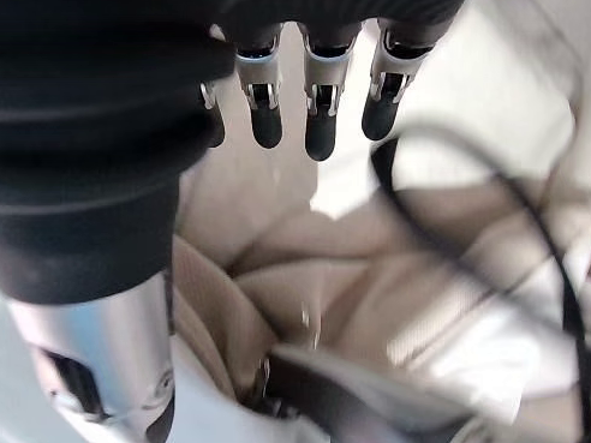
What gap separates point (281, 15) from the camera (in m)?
0.08

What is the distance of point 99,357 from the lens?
10.5 centimetres

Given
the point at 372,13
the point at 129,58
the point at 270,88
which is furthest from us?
the point at 270,88

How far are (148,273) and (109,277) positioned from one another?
0.01m

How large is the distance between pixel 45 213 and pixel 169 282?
0.179 ft

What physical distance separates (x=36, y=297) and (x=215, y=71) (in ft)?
0.24

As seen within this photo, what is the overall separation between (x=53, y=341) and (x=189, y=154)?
75 millimetres

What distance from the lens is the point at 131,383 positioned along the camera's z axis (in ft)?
0.37

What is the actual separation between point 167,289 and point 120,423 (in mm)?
51

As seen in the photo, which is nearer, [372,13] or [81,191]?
[81,191]

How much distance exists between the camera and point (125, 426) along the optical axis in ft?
0.40

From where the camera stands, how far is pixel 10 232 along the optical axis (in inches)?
2.57

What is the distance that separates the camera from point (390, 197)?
0.39 metres

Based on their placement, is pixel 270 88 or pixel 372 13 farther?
pixel 270 88

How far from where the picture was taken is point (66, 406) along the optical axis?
0.368 ft

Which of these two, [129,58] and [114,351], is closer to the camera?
[129,58]

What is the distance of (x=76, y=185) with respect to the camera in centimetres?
6.0

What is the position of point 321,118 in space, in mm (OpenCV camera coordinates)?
(14, -55, 206)

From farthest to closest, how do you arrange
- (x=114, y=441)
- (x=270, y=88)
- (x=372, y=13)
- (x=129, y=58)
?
(x=270, y=88)
(x=114, y=441)
(x=372, y=13)
(x=129, y=58)

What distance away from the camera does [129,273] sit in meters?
0.10

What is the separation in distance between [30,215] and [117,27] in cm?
3.5

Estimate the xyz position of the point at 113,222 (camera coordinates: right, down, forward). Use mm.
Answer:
(-40, 0, 82)

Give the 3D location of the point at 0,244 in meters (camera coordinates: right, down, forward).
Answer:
(-0.054, 0.004, 0.066)
